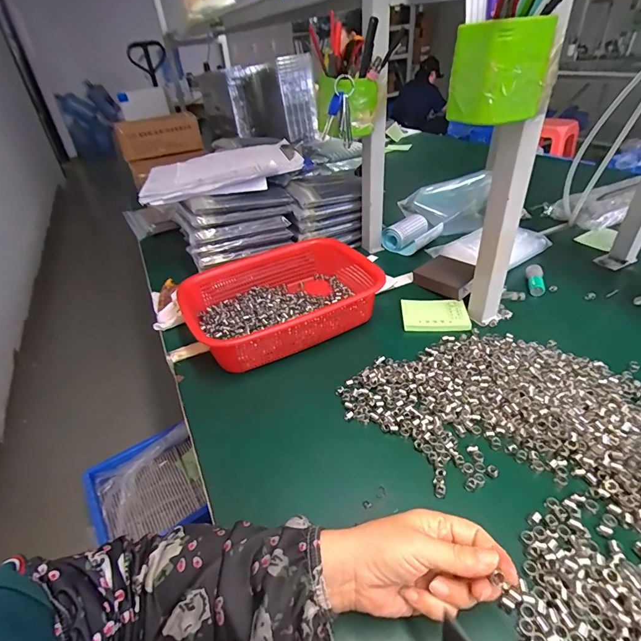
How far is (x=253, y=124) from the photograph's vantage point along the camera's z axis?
2075 millimetres

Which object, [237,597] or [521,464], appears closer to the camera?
[237,597]

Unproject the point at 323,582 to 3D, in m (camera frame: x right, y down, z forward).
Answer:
(0.002, 0.185, 0.270)

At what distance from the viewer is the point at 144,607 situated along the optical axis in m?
0.270

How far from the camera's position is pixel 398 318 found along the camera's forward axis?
24.11 inches

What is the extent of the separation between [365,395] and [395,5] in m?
0.590

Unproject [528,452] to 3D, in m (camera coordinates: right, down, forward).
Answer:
(0.213, 0.136, 0.401)

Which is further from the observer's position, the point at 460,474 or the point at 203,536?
the point at 460,474

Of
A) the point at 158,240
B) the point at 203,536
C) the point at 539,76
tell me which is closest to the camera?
the point at 203,536

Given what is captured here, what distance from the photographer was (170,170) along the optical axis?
0.825m

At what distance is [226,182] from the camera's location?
70.2 centimetres

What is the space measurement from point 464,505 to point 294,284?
1.490 feet

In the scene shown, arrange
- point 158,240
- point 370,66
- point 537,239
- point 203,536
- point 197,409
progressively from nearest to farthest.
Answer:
point 203,536
point 197,409
point 370,66
point 537,239
point 158,240

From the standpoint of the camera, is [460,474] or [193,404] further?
[193,404]

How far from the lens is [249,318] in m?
0.569

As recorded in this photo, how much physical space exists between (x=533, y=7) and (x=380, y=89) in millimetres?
313

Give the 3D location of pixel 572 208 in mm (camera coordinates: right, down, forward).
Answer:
(528, -235, 830)

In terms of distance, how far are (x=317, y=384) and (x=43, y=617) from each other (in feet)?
1.083

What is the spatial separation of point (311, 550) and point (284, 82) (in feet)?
6.414

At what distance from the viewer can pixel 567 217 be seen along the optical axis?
2.786 feet

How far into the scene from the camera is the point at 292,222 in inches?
29.83

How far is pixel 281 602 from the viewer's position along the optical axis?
25.4 cm

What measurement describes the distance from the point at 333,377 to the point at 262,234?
356 millimetres
